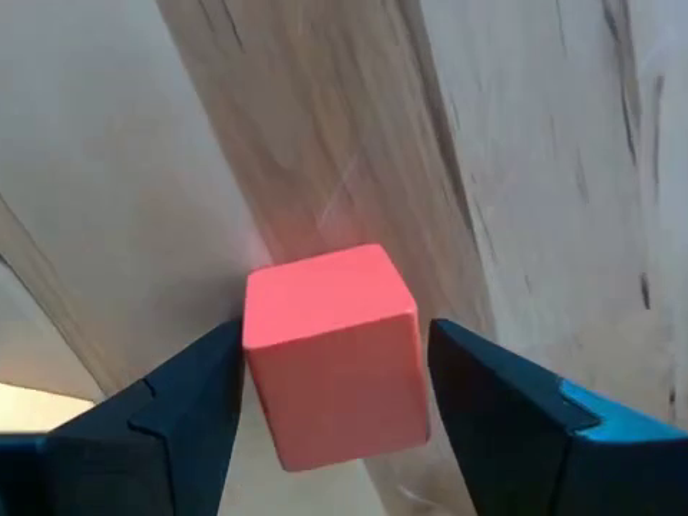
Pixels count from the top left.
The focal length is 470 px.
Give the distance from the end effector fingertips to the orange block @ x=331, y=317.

~3.1 cm

